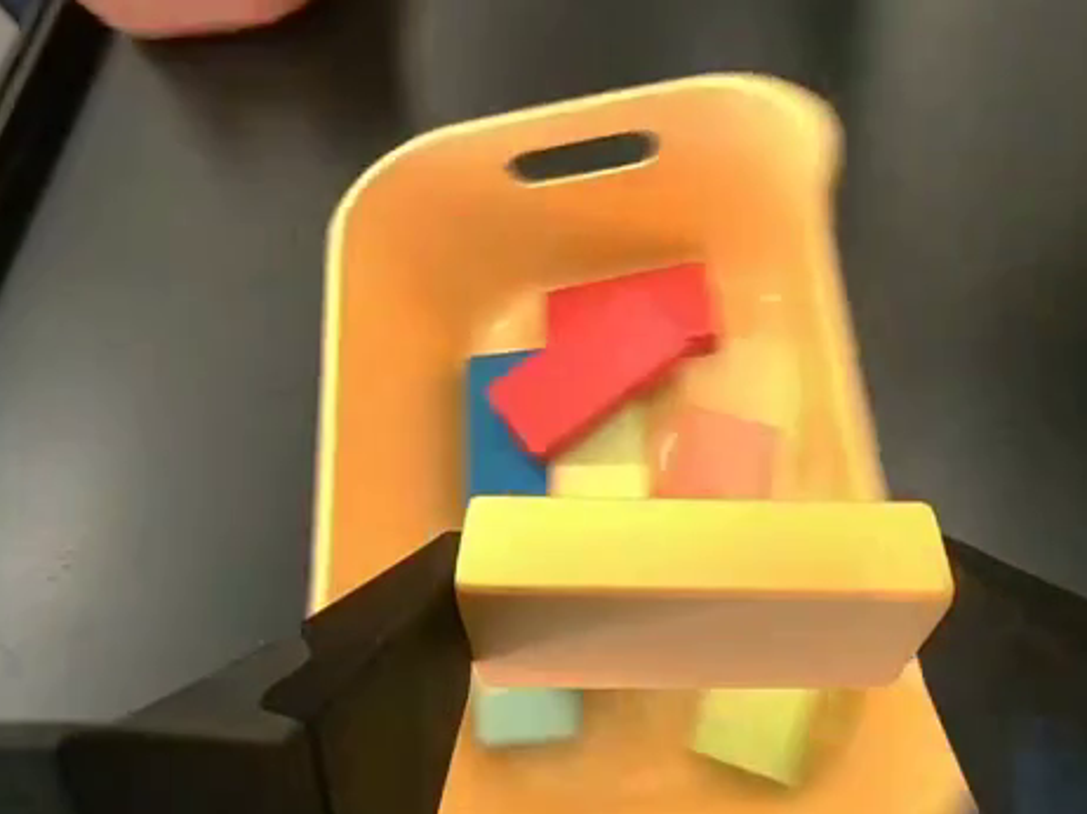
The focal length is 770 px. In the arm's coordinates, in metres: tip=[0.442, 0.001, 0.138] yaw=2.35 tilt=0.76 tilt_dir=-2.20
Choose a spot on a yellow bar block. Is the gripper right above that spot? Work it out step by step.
Yellow bar block: pixel (697, 586)
Going straight down, the gripper lands at: (698, 563)
Error right in the picture ≈ 0.001 m
Error up in the picture ≈ -0.006 m
Picture right, in the arm's axes = (cos(yaw), sin(yaw)) = (cos(2.35), sin(2.35)) = (-0.703, 0.711)
Picture up, in the arm's axes = (-sin(yaw), cos(yaw)) = (-0.711, -0.703)
Move = error right * picture right + error up * picture up = 0.001 * (-0.703, 0.711) + (-0.006) * (-0.711, -0.703) = (0.004, 0.005) m
Target = tip + move = (0.442, 0.001) + (0.004, 0.005) = (0.446, 0.006) m
Distance to move = sqrt(0.004^2 + 0.005^2) = 0.006 m
Lined up (within 0.02 m)? 0.006 < 0.02, so yes
